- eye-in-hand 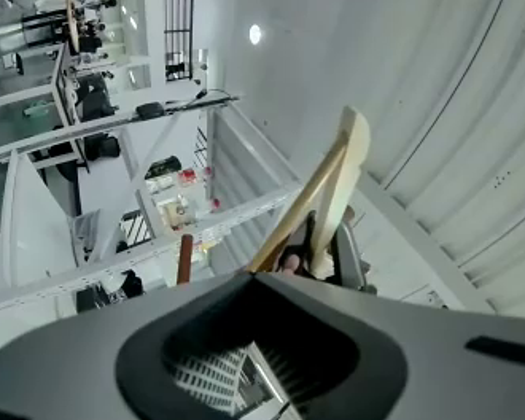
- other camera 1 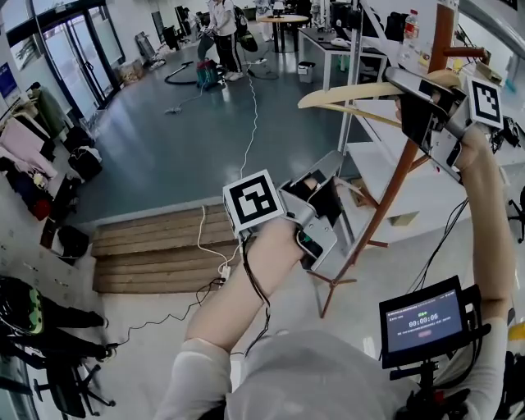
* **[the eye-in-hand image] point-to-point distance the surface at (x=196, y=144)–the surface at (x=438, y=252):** 5.0 m.
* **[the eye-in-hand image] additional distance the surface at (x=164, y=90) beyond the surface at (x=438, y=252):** 3.7 m.
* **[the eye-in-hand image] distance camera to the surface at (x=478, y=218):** 1.1 m.
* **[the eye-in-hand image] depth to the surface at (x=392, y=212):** 1.5 m.
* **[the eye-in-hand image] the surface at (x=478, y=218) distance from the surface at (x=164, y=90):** 6.1 m.
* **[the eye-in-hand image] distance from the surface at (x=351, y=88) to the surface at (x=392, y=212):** 0.9 m.
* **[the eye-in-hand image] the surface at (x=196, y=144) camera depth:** 5.2 m.
